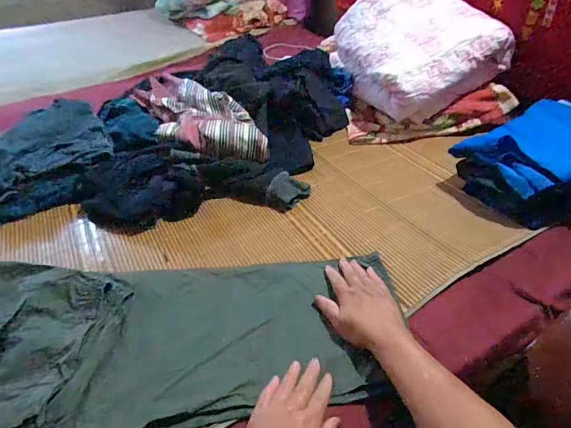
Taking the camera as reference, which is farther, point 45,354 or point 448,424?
point 45,354

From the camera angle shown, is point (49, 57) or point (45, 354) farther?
point (49, 57)

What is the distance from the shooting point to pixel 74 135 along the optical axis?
884 millimetres

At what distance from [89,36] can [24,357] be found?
1.684 m

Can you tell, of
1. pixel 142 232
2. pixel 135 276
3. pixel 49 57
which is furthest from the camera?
pixel 49 57

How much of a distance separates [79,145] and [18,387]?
1.627 feet

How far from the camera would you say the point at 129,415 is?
0.458 m

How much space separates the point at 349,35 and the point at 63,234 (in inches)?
33.96

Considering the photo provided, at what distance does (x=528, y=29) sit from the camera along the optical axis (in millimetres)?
904

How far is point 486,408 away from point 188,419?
0.326 m

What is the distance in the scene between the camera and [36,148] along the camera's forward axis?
0.838 meters

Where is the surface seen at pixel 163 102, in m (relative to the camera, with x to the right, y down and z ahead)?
(-0.283, -0.262, 0.929)

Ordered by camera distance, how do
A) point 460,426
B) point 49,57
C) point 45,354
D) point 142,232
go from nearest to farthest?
point 460,426
point 45,354
point 142,232
point 49,57

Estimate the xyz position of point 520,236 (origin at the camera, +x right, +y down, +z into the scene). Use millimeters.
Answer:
(398, 38, 619)

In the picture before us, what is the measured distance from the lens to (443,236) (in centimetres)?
66.5

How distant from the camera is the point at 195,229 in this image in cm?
74.2

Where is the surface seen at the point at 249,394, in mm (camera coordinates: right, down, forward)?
(-42, 219, 472)

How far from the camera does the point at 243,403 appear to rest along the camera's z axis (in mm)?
460

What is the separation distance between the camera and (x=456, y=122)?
936mm

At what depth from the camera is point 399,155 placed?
0.895 m

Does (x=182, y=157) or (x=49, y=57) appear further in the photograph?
(x=49, y=57)

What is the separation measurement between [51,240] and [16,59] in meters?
1.328

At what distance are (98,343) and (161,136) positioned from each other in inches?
17.58
